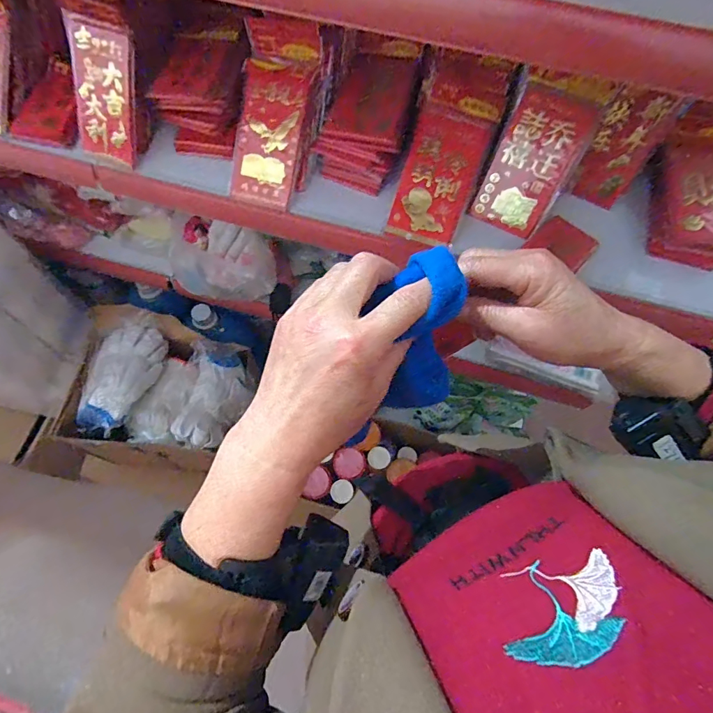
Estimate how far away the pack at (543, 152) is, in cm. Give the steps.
Opposite edges: (573, 74), (506, 231)
True span: about 22.1 cm
Apparent span = sqrt((573 - 506)^2 + (231 - 74)^2) = 171 px
Focal length: about 440 px
Distance from the camera = focal length * true span / apparent span = 440 * 22.1 / 171 = 56.9 cm
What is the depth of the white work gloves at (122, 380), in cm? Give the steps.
Opposite edges: (150, 324), (87, 433)
True span: about 25.6 cm
Apparent span = sqrt((150 - 87)^2 + (433 - 324)^2) = 126 px
Distance from the camera = focal length * true span / apparent span = 440 * 25.6 / 126 = 89.4 cm
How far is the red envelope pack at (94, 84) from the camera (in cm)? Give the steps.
Opposite edges: (88, 0), (110, 163)
True span: about 22.4 cm
Apparent span = sqrt((110 - 88)^2 + (163 - 0)^2) = 164 px
Distance from the camera = focal length * true span / apparent span = 440 * 22.4 / 164 = 60.1 cm
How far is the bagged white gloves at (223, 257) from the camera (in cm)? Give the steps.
Opposite edges: (168, 258), (275, 259)
True span: about 18.6 cm
Apparent span = sqrt((275 - 168)^2 + (259 - 258)^2) = 107 px
Distance from the camera = focal length * true span / apparent span = 440 * 18.6 / 107 = 76.5 cm
